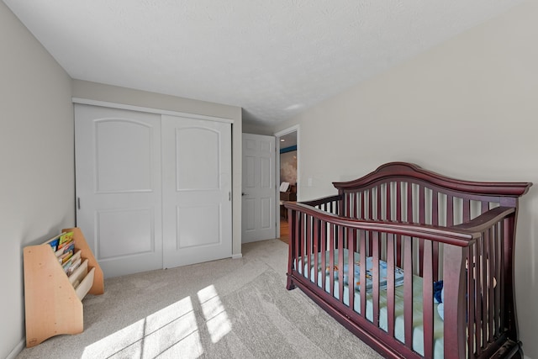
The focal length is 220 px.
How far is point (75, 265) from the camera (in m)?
1.797
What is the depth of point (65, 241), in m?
1.802
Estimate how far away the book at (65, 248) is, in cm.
177.4
